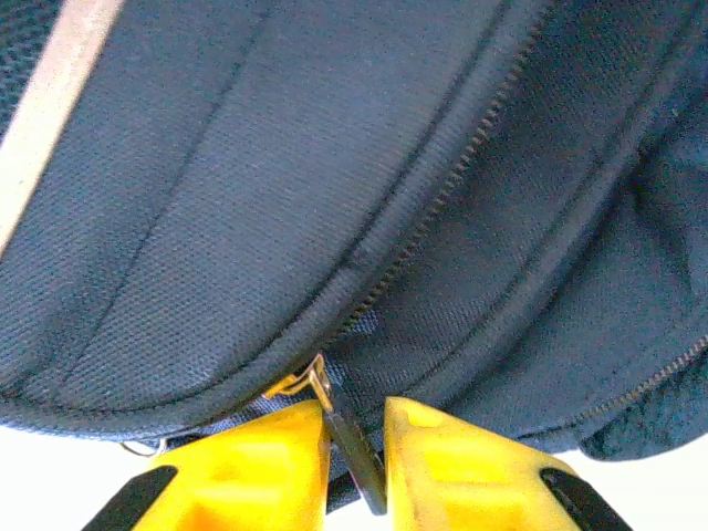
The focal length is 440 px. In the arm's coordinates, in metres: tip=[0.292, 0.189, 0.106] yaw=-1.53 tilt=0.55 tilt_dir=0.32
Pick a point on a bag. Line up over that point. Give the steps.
Bag: pixel (514, 299)
Going straight down, the gripper lands at: (358, 420)
Gap right in the picture ≈ 0.035 m
Gap up in the picture ≈ 0.027 m
Picture right, in the arm's axes = (cos(yaw), sin(yaw)) = (cos(-1.53), sin(-1.53)) = (0.041, -0.999)
Picture up, in the arm's axes = (-sin(yaw), cos(yaw)) = (0.999, 0.041)
Move = gap right * picture right + gap up * picture up = 0.035 * (0.041, -0.999) + 0.027 * (0.999, 0.041) = (0.028, -0.034) m
Target = tip + move = (0.292, 0.189) + (0.028, -0.034) = (0.320, 0.155) m
Distance to move = sqrt(0.028^2 + (-0.034)^2) = 0.044 m
Lined up before moving (within 0.02 m)? 0.044 >= 0.02, so no
